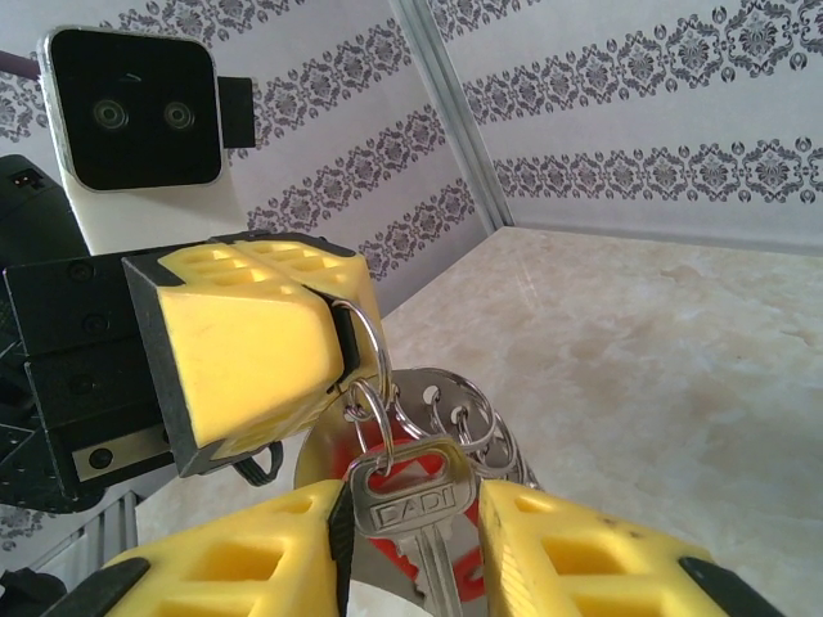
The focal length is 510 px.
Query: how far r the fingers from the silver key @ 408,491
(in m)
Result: Approximately 0.020 metres.
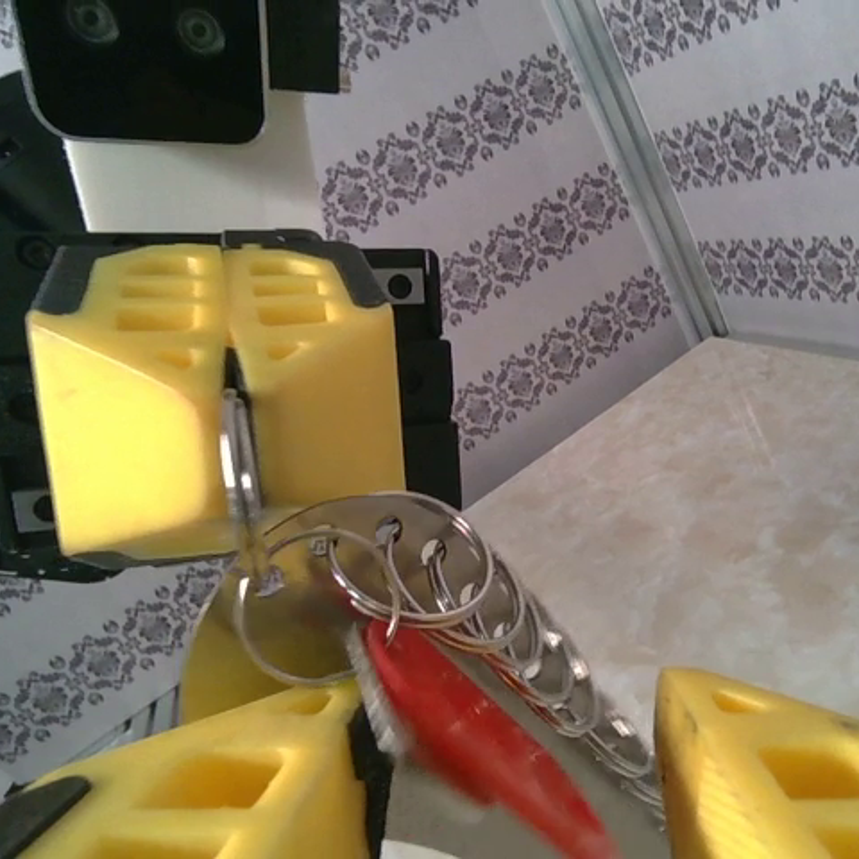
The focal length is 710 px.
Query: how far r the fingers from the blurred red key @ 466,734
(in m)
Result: Approximately 0.011 metres.
